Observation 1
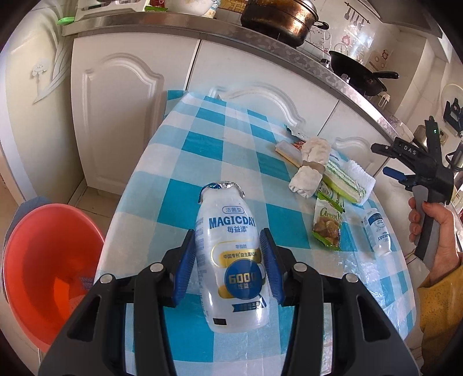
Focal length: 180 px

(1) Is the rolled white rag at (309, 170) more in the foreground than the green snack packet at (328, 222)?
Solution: No.
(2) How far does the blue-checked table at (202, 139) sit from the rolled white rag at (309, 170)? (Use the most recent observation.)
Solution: About 6.5 inches.
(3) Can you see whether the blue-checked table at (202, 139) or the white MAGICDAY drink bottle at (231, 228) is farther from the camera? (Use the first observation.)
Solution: The blue-checked table.
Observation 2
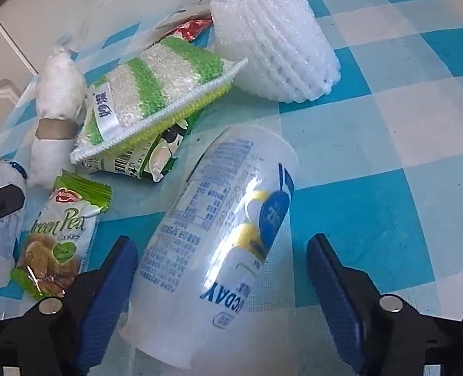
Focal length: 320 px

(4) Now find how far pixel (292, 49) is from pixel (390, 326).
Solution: About 5.3 inches.
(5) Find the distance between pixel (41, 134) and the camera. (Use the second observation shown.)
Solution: About 7.3 inches.
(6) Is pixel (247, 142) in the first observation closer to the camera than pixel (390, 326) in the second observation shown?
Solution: No.
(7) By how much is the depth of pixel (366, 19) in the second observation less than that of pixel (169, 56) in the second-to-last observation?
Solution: 4.4 inches.
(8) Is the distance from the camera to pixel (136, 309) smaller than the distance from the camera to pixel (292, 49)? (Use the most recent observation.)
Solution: Yes.
